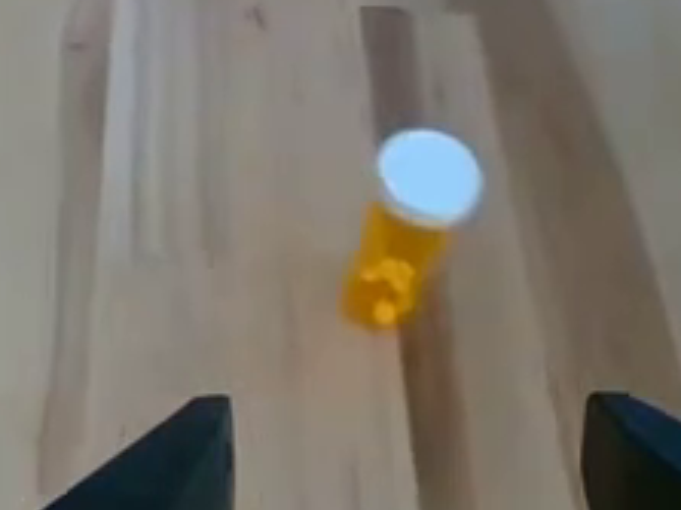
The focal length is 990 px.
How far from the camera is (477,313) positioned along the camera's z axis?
297 millimetres

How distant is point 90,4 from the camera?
338 millimetres

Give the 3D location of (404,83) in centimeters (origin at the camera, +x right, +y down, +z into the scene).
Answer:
(2.2, -5.9, 34.4)

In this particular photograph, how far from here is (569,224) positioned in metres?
0.32

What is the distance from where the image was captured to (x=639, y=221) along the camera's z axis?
12.92 inches

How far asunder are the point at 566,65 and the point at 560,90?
0.044 ft

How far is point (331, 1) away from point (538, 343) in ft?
0.49

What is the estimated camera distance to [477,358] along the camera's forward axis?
0.945 feet

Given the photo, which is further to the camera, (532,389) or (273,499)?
(532,389)

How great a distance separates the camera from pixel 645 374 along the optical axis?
0.971 ft

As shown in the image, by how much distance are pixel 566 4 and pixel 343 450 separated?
20.9 centimetres

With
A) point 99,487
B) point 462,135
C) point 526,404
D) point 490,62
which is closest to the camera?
point 99,487

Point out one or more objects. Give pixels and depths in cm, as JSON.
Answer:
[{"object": "standing orange bottle", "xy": [401, 224], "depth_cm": 24.6}]

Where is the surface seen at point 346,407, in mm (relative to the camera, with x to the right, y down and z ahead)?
(2, 42, 272)

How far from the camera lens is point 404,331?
0.29m

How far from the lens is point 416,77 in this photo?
34.7 centimetres

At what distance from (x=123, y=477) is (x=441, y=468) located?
195mm

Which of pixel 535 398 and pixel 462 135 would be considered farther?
pixel 462 135
